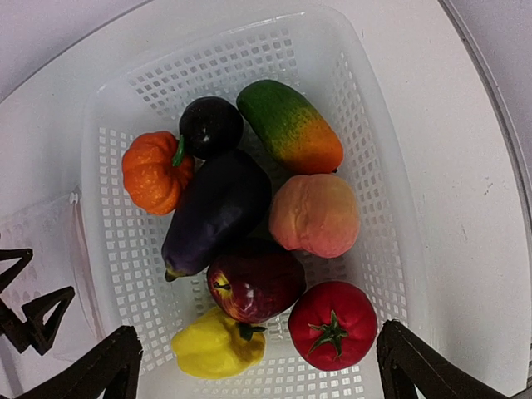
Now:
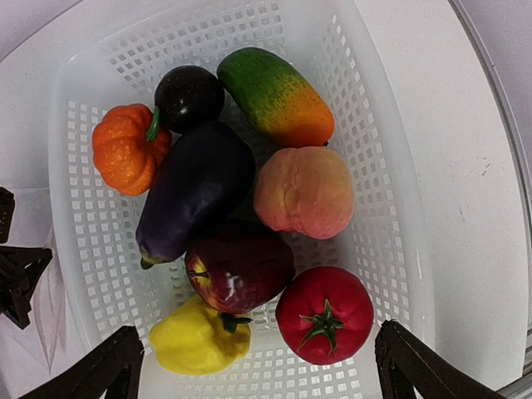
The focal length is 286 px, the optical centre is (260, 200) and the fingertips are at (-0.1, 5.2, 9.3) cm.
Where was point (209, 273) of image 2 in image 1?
[231, 285]
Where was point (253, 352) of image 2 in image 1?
[266, 360]
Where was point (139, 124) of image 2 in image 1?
[165, 151]
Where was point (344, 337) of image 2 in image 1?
[349, 345]
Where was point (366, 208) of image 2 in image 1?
[370, 229]
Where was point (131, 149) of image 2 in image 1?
[159, 174]
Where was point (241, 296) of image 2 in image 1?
[259, 306]
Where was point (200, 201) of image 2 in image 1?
[222, 222]
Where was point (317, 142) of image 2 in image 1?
[327, 169]
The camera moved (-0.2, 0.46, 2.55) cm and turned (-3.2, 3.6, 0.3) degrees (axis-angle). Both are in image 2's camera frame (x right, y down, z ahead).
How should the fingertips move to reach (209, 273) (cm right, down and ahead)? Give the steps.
Match in image 1: (231, 285)
Lens distortion: small
Corrected for the turn = (231, 285) rotated by (3.2, -3.6, -0.3) degrees = (214, 269)
Parallax in x = 214 - 209 = 5 px, too small to triangulate
Depth by eye ≈ 19.2 cm
Right of the camera ≈ -3.5 cm
Down from the camera ≈ 5.1 cm
From the fingertips = (right, down, depth) - fingertips = (-3.5, 5.1, 19.2) - (-0.1, 5.2, 9.3) = (-3.4, -0.1, 9.9) cm
Between the fingers? no
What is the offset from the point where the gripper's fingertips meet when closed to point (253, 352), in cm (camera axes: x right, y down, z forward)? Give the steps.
Match in image 1: (266, 360)
Lens distortion: too large to triangulate
Depth by eye ≈ 23.6 cm
Right of the camera ≈ -0.6 cm
Down from the camera ≈ 13.9 cm
From the fingertips = (right, down, depth) - fingertips = (-0.6, 13.9, 23.6) - (-0.1, 5.2, 9.3) = (-0.5, 8.7, 14.3) cm
Between the fingers? no
